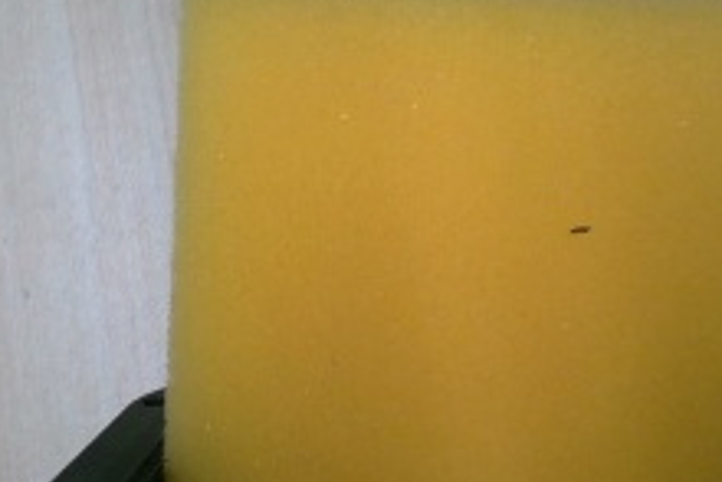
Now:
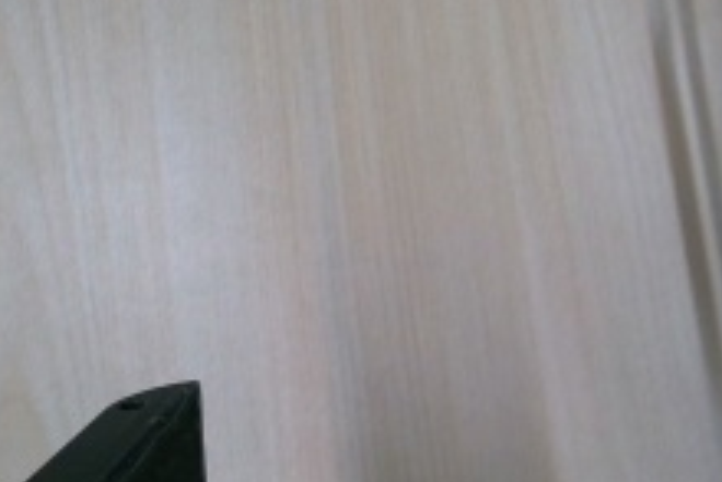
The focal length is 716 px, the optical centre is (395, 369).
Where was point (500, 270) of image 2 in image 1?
out of view
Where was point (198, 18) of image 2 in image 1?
out of view
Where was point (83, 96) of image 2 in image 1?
out of view
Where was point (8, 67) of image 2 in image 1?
out of view
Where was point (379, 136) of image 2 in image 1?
out of view
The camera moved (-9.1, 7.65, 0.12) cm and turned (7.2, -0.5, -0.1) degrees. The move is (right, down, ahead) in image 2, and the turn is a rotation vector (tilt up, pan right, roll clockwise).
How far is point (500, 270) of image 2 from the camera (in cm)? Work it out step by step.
In image 1: out of view, so can't triangulate
Depth by eye ≈ 15.7 cm
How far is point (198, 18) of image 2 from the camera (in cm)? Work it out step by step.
In image 1: out of view, so can't triangulate
Depth by eye ≈ 16.6 cm
